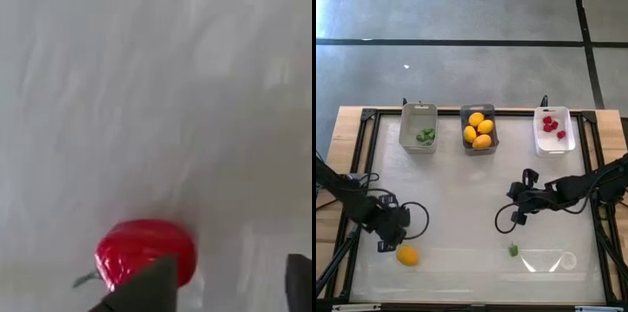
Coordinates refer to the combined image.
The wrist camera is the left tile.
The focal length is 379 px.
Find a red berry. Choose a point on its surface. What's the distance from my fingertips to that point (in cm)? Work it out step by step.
Where the fingertips would meet: at (236, 274), depth ≈ 11.0 cm
Red berry: at (141, 248), depth ≈ 13.6 cm
Forward = object depth − fingertip depth = 13.6 − 11.0 = 2.6 cm
Right of the fingertips ≈ -3.2 cm
Down from the fingertips ≈ -0.5 cm
Distance = √(forward² + right² + down²) = √(2.6² + (-3.2)² + (-0.5)²) = 4.2 cm
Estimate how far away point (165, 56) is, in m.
0.139
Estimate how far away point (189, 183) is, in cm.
15.0
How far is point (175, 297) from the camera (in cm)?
9.5
